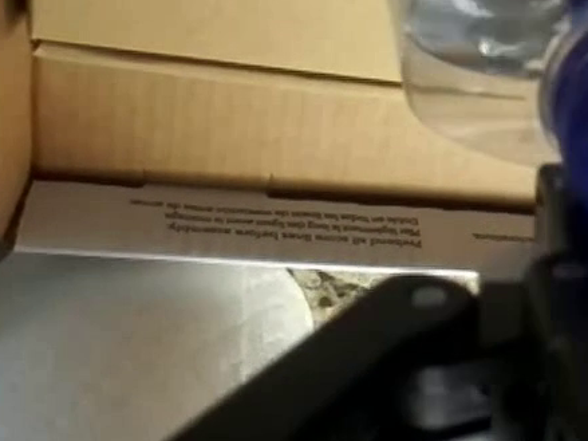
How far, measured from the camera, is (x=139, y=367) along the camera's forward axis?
1.032ft

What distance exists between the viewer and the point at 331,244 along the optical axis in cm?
35.7

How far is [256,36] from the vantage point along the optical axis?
309mm

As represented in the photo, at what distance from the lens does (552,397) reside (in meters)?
0.102

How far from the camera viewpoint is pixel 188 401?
307 millimetres

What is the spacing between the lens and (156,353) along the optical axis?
0.320 meters

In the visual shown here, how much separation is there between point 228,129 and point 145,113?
0.028m

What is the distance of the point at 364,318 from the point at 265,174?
0.253 metres

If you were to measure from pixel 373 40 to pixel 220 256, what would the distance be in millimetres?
92

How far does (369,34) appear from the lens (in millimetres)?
310

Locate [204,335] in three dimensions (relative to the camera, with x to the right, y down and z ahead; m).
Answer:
(-0.028, 0.037, 0.331)

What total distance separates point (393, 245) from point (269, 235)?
0.044 meters

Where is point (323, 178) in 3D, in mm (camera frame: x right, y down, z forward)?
(11, -16, 371)

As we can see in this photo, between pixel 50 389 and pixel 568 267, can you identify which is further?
pixel 50 389

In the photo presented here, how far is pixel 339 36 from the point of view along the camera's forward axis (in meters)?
0.311

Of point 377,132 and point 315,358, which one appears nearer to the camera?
point 315,358

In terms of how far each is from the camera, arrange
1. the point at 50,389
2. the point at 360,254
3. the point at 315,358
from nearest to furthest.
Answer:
the point at 315,358
the point at 50,389
the point at 360,254

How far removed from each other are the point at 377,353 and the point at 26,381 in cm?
22.6

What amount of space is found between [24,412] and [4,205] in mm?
69

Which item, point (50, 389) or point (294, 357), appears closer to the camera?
point (294, 357)

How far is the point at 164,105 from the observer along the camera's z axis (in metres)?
0.350

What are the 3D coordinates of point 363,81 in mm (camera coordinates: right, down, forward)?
(23, -46, 320)

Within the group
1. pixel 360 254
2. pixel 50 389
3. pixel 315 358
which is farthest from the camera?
pixel 360 254
